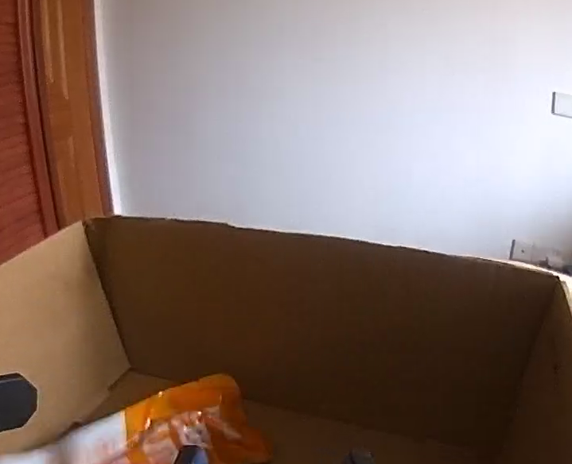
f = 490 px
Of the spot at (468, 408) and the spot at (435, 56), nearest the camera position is the spot at (468, 408).
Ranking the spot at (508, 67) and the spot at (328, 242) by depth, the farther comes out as the spot at (508, 67).
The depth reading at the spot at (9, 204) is 101 cm.
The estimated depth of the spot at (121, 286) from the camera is 33 cm.
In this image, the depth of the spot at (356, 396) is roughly 29 cm.
